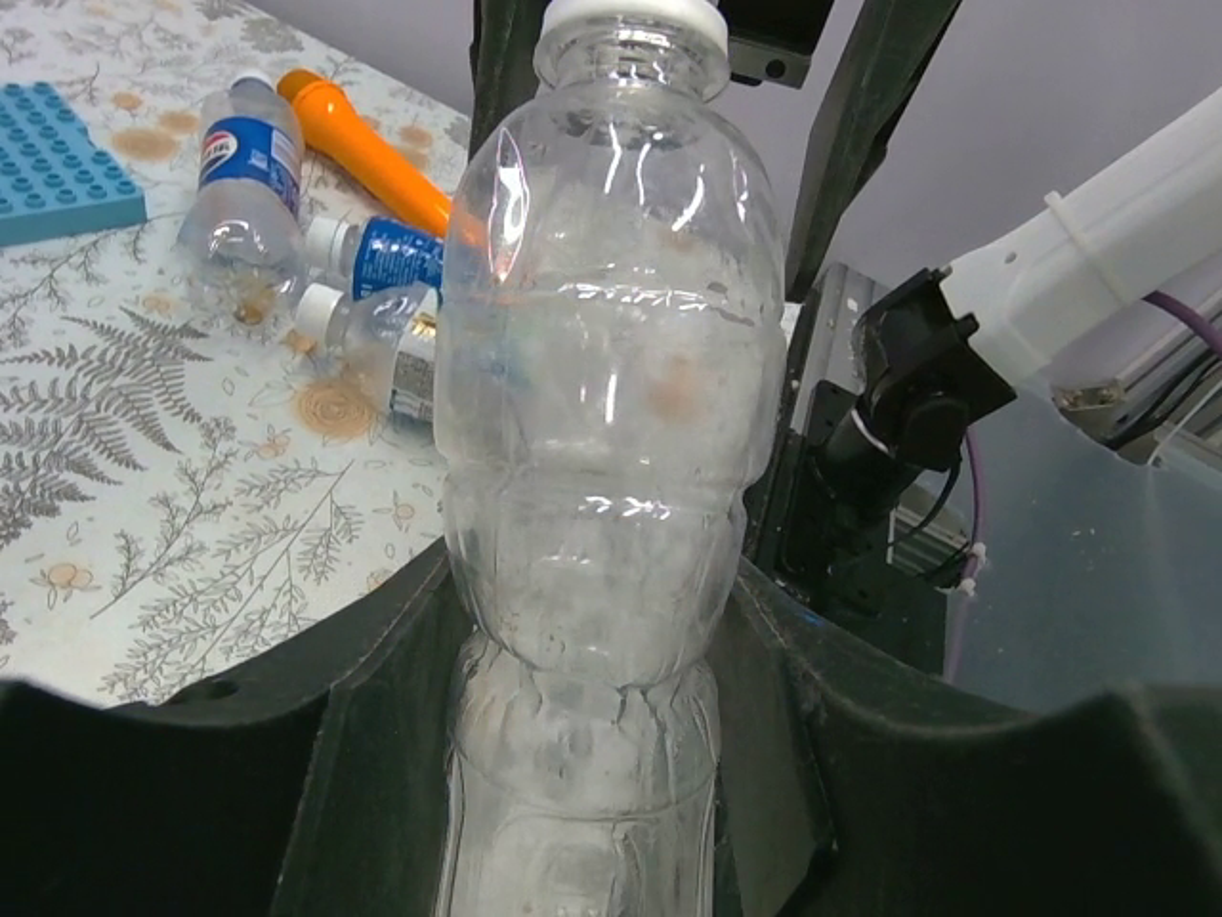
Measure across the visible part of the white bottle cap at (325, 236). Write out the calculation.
Physical size ~ 3.1 cm
Edges: (319, 268), (329, 219)
Size in pixels = sqrt((329 - 319)**2 + (268 - 219)**2) = 50 px
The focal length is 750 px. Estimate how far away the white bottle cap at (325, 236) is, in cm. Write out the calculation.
Distance from the camera = focal length * physical size / size in pixels = 750 * 3.1 / 50 = 46.5 cm
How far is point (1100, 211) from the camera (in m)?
0.353
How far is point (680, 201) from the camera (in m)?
0.104
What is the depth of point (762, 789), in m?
0.090
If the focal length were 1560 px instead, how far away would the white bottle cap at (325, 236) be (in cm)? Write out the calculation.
Distance from the camera = focal length * physical size / size in pixels = 1560 * 3.1 / 50 = 96.7 cm
